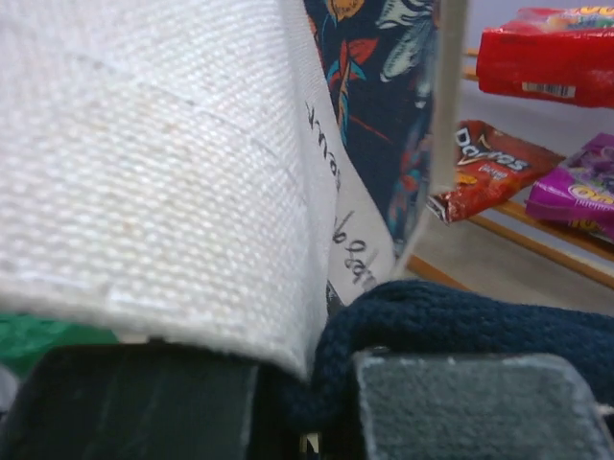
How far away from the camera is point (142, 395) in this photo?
32 millimetres

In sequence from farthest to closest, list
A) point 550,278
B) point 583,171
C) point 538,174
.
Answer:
1. point 550,278
2. point 538,174
3. point 583,171

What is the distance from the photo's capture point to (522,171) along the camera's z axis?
48.3 cm

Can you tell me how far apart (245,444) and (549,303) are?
60.5 centimetres

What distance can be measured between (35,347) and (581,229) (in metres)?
0.610

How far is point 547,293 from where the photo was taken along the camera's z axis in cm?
54.3

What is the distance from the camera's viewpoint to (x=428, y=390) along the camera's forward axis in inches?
1.24

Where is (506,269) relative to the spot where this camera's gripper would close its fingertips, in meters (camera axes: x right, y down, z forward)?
(0.303, 0.035, 0.441)

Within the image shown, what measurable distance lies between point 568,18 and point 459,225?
36.5 cm

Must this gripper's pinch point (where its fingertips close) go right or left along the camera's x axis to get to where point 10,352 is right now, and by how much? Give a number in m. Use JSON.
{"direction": "left", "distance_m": 0.337}

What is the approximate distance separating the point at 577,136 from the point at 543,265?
0.198m

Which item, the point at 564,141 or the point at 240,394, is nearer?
the point at 240,394

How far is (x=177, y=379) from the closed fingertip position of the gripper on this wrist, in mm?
118

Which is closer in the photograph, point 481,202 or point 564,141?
point 481,202

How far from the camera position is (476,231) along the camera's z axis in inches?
26.44

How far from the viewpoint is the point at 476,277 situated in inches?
23.03

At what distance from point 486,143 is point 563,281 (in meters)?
0.236

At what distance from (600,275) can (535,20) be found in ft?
1.213

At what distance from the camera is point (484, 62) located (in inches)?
14.92

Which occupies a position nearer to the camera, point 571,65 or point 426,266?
point 571,65

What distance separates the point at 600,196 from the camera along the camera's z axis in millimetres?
368

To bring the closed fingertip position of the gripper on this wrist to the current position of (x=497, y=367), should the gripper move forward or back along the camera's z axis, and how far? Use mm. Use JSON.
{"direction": "back", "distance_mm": 117}

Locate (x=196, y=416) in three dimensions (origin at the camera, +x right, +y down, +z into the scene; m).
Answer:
(-0.010, 0.015, 0.030)

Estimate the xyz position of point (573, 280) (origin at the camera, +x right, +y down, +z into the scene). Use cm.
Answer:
(38.6, 6.6, 55.7)

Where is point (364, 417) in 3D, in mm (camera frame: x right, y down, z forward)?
(4, 15, 31)

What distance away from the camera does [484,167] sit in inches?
19.49

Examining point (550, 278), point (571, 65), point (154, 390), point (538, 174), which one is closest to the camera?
point (154, 390)
